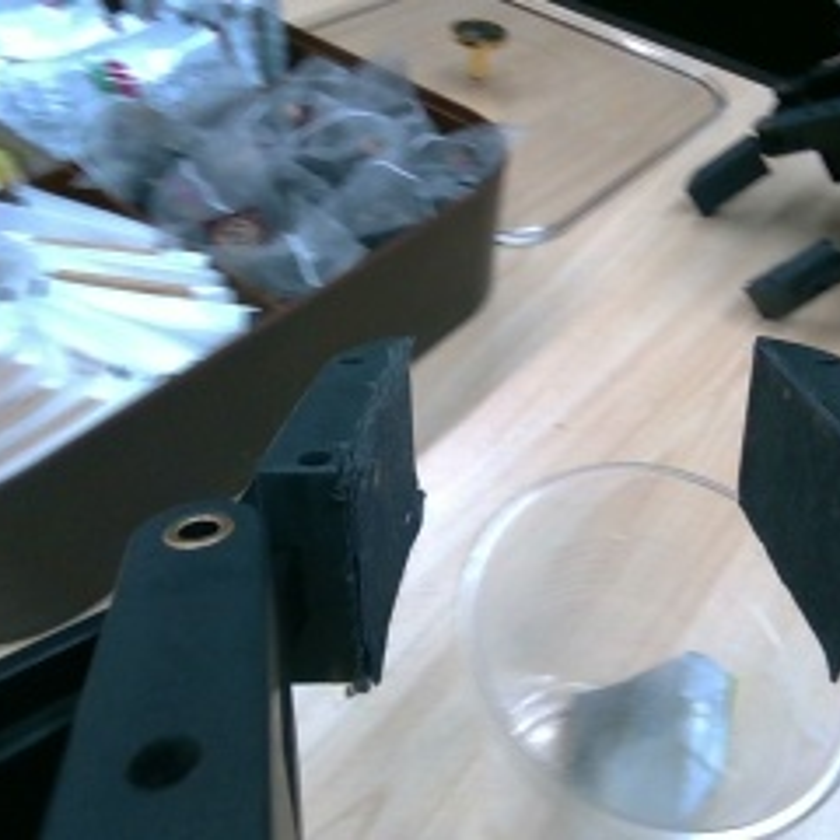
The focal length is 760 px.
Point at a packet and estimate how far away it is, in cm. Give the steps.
Location: (645, 736)
Endpoints: (561, 740), (726, 740)
Size in pixels = 726 - 561 = 165 px
True size ≈ 4.6 cm
Distance = focal length * true size / size in pixels = 760 * 4.6 / 165 = 21.2 cm
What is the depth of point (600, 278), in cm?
35.2
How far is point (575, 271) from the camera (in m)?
0.354
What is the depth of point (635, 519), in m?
0.263
